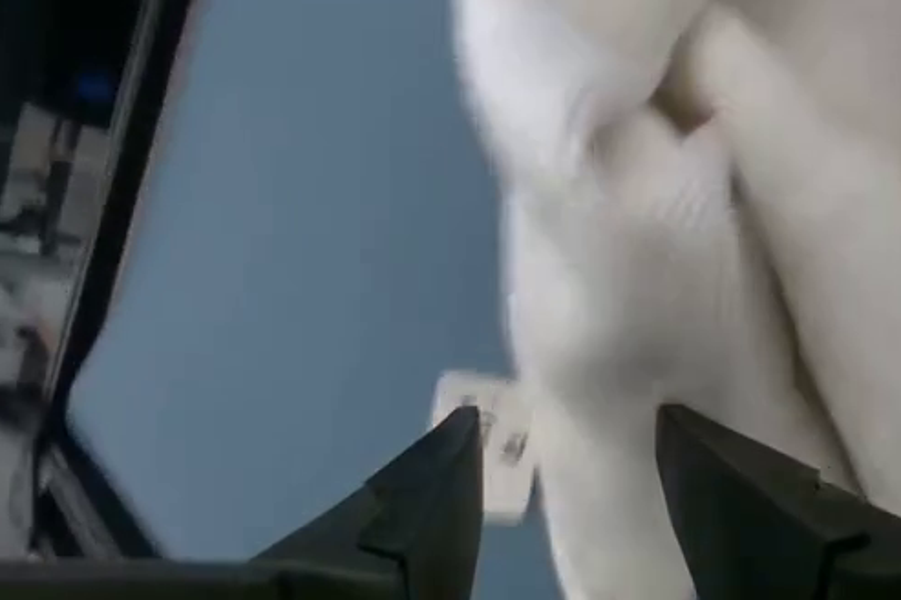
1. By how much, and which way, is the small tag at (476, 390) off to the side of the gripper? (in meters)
0.023 m to the left
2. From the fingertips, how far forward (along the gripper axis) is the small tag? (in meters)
0.102 m
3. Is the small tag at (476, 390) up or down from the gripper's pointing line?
down
